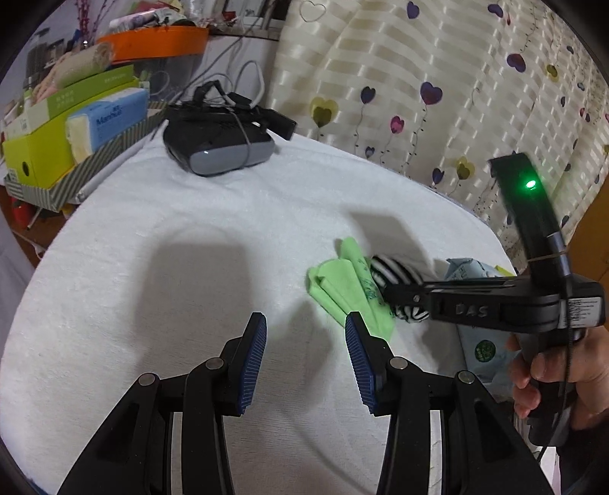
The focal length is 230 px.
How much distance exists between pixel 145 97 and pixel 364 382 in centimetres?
44.6

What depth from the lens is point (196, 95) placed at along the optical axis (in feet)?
0.640

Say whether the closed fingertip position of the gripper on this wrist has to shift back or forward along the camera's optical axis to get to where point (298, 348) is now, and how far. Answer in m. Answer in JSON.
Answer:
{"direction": "forward", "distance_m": 0.027}

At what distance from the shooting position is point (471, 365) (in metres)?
0.174

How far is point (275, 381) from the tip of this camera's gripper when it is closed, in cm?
5.0

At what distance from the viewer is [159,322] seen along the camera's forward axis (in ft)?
0.447

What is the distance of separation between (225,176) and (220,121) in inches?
2.64

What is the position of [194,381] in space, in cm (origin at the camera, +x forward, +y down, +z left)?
(6.6, 4.2, 3.8)

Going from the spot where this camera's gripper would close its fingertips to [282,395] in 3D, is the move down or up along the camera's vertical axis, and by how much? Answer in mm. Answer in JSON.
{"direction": "down", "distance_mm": 55}

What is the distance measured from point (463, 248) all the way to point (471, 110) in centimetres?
40.5

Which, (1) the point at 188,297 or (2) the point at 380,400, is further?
(1) the point at 188,297

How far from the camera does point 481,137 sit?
477mm

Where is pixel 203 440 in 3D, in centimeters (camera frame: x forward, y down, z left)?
(4.3, 4.8, 2.6)

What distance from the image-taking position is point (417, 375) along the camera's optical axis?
0.219 feet

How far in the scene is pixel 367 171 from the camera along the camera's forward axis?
0.382 meters

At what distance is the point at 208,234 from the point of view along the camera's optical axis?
19.7cm

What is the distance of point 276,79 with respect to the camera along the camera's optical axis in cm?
36.2

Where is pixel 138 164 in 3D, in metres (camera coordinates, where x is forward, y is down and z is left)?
(0.231, -0.121, 0.215)

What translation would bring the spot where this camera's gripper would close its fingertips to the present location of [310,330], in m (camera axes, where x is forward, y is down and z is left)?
(0.039, 0.019, -0.005)

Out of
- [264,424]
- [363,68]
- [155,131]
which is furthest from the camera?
[363,68]

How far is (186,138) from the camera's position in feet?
0.694

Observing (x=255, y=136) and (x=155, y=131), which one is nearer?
(x=255, y=136)

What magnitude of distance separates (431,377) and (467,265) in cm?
20.9

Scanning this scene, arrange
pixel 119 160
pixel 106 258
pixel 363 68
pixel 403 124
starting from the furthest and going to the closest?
pixel 403 124
pixel 363 68
pixel 119 160
pixel 106 258

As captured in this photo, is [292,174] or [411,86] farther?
[411,86]

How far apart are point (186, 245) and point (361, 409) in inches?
7.49

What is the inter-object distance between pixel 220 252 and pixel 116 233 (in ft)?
0.351
